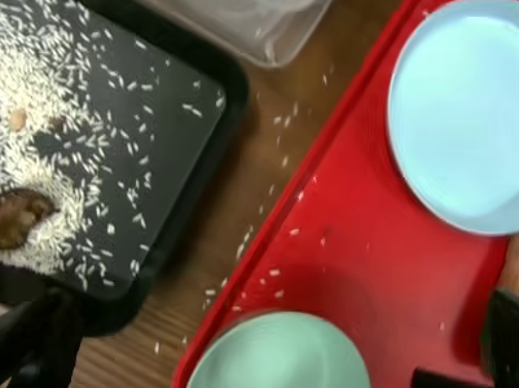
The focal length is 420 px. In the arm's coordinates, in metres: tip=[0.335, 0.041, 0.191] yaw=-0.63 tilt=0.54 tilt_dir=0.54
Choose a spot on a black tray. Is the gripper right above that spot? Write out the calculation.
Black tray: pixel (187, 206)
Spot straight below the gripper: (212, 219)
Gap right in the image ≈ -0.018 m
Gap up in the image ≈ 0.011 m
Image right, in the arm's axes = (cos(yaw), sin(yaw)) = (cos(-0.63), sin(-0.63)) = (0.808, -0.589)
Image up, in the arm's axes = (-sin(yaw), cos(yaw)) = (0.589, 0.808)
Move = gap right × image right + gap up × image up = -0.018 × (0.808, -0.589) + 0.011 × (0.589, 0.808) = (-0.008, 0.019) m
Goal = tip + move = (0.335, 0.041) + (-0.008, 0.019) = (0.327, 0.060) m
Distance to move = √((-0.008)² + 0.019²) = 0.021 m
Lined up (within 0.02 m)? 0.021 ≥ 0.02, so no
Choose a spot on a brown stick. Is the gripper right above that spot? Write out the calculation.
Brown stick: pixel (514, 268)
Spot straight below the gripper: (212, 219)
Gap right in the image ≈ 0.238 m
Gap up in the image ≈ -0.039 m
Image right, in the arm's axes = (cos(yaw), sin(yaw)) = (cos(-0.63), sin(-0.63)) = (0.808, -0.589)
Image up, in the arm's axes = (-sin(yaw), cos(yaw)) = (0.589, 0.808)
Move = gap right × image right + gap up × image up = 0.238 × (0.808, -0.589) + (-0.039) × (0.589, 0.808) = (0.169, -0.172) m
Goal = tip + move = (0.335, 0.041) + (0.169, -0.172) = (0.504, -0.131) m
Distance to move = √(0.169² + (-0.172)²) = 0.241 m
Lined up (within 0.02 m)? 0.241 ≥ 0.02, so no
